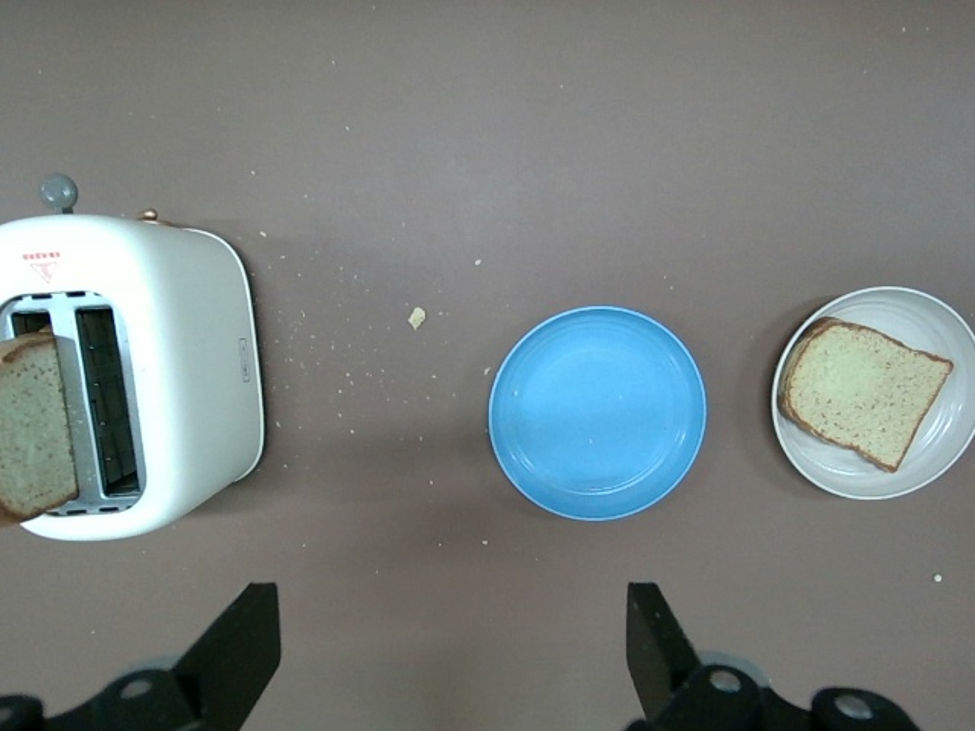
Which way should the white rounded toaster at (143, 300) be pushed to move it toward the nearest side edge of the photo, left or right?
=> left
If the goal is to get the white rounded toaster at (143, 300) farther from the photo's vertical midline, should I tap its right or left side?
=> right
